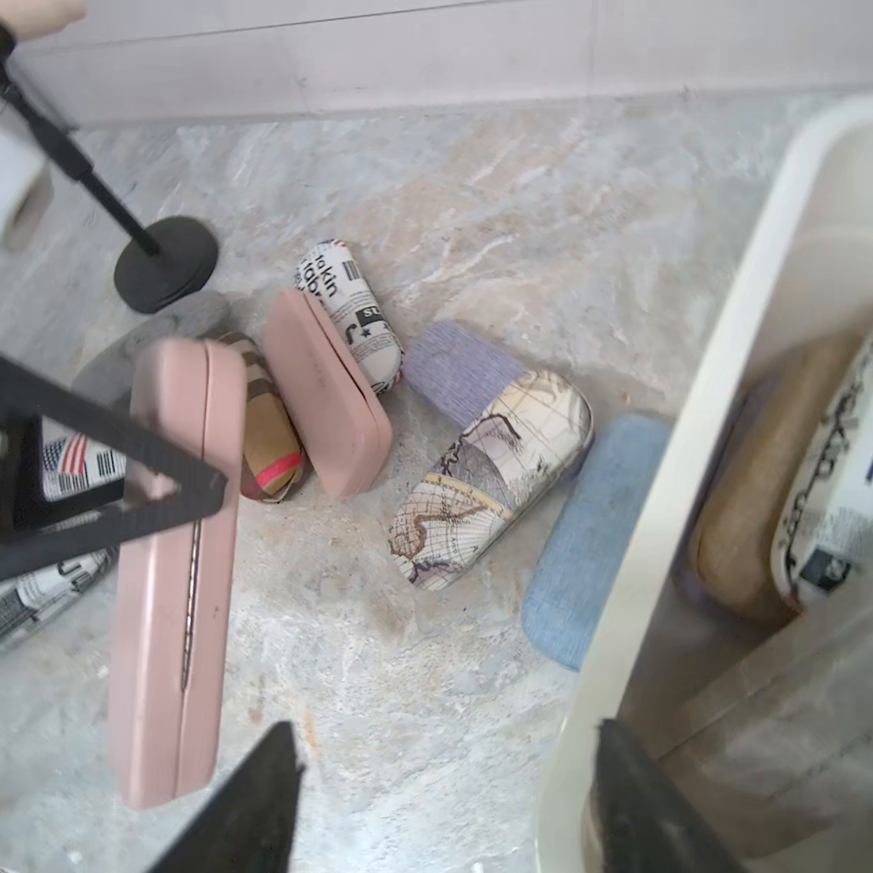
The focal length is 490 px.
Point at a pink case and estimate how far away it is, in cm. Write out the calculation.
Position in the image: (192, 377)
Endpoints: (120, 570), (231, 578)
Span in pixels = √((231 − 120)² + (578 − 570)²) = 111 px
Actual span ≈ 4.7 cm
Depth = focal length × actual span ÷ span in pixels = 490 × 4.7 ÷ 111 = 20.7 cm
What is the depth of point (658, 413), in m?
0.356
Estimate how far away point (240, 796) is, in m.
0.073
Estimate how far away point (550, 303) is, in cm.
41.3
